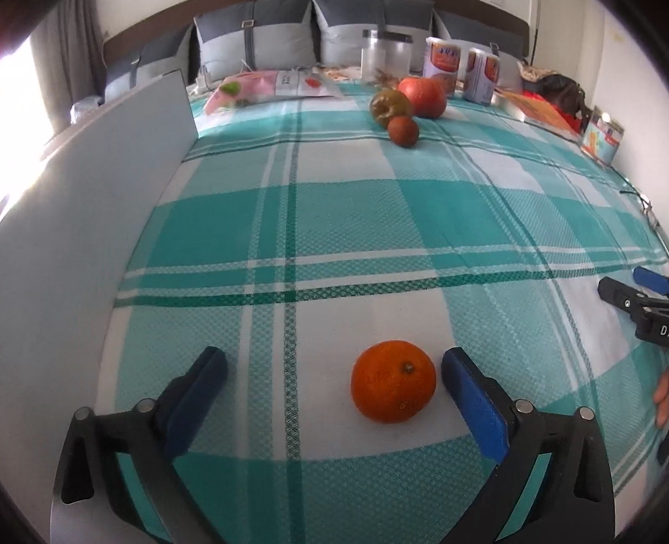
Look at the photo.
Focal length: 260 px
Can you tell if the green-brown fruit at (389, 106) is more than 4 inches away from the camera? Yes
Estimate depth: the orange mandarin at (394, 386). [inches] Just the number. 3.3
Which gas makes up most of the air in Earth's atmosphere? Nitrogen makes up most of Earth's atmosphere.
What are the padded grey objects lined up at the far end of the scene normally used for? Resting or leaning on
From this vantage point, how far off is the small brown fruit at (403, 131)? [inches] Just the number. 8.5
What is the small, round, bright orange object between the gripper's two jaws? It is a mandarin or similar small citrus fruit.
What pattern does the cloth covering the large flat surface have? It has a plaid pattern of teal, green and white.
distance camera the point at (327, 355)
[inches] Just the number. 4.4
